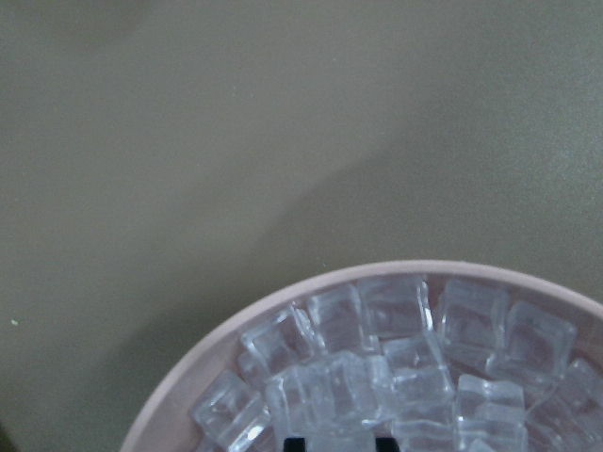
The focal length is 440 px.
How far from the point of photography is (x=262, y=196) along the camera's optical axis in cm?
22.8

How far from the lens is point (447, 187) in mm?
219

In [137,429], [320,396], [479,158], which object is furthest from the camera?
[479,158]

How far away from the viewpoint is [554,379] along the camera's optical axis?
0.157m

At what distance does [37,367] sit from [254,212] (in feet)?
0.487

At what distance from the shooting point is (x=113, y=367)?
235 millimetres

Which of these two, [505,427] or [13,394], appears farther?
[13,394]

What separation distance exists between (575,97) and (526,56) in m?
0.031

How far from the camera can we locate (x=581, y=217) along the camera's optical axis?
0.214m

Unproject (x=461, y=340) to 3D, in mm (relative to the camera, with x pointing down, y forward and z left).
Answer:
(43, 160, -58)

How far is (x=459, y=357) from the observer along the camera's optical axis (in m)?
0.160

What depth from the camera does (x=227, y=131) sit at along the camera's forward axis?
229 mm

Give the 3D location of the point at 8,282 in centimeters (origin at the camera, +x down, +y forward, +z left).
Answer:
(3.2, 24.0, 16.2)

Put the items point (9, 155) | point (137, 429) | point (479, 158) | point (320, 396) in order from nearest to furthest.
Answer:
point (137, 429)
point (320, 396)
point (479, 158)
point (9, 155)

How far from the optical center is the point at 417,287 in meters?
0.160

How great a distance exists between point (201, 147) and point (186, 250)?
0.180ft

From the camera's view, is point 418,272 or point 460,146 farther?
point 460,146

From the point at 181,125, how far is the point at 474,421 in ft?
0.631

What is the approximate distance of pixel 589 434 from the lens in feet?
0.506

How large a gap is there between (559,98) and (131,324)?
0.248 m

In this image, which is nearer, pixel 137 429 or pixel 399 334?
pixel 137 429

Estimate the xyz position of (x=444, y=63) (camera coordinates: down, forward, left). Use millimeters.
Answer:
(-81, 219, -71)

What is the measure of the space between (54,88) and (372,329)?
211 mm
